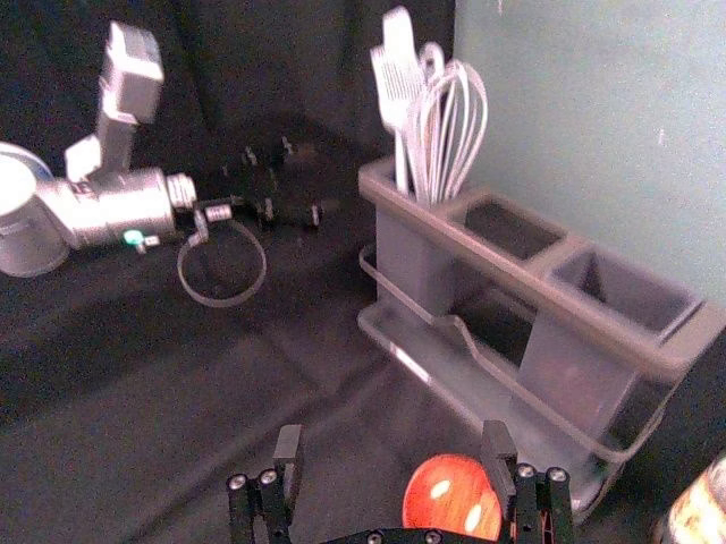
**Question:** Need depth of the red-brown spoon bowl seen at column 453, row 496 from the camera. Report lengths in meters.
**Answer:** 0.278

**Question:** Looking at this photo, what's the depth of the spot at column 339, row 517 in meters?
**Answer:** 0.298

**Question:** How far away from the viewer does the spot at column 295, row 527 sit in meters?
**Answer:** 0.294

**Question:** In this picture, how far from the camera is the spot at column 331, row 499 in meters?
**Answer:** 0.307

